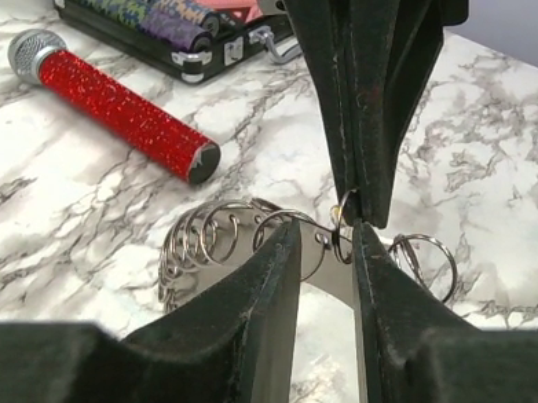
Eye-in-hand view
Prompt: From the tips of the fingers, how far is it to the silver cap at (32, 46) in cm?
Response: 44

